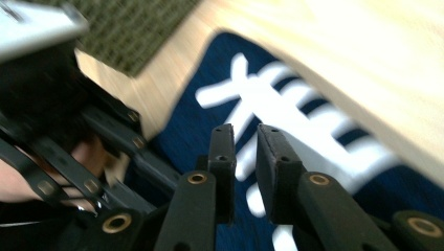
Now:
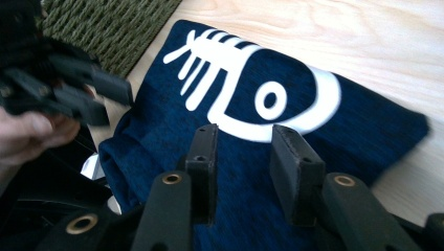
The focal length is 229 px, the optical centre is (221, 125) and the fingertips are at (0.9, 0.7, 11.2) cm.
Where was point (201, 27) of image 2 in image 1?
[258, 56]
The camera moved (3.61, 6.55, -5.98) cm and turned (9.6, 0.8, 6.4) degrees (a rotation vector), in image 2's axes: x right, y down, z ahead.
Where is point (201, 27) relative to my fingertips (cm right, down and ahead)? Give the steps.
Same point in image 1: (258, 56)
Lens distortion: small
With the camera's turn undone = (258, 56) rotated by (-9.6, -0.8, -6.4) degrees = (248, 93)
Disparity in y = 93 − 27 = 66 px
Pixels from centre = 93 − 125 = -32 px
Depth = (focal length × move down − pixels from centre × move ahead) ÷ disparity = (229 × 6.55 − (-32) × (-5.98)) ÷ 66 = (1499.95 − 191.36) ÷ 66 = 1308.59 ÷ 66 = 19.8 cm
Right of the camera = (x − centre x) × depth ÷ focal length = (201 − 221) × 19.8 ÷ 229 = -1.7 cm
Down from the camera = (y − centre y) × depth ÷ focal length = (27 − 125) × 19.8 ÷ 229 = -8.5 cm
From the fingertips = (right, down, depth) − fingertips = (-1.7, -8.5, 19.8) − (0.9, 0.7, 11.2) = (-2.6, -9.2, 8.6) cm
Is that point where the fingertips would close? no
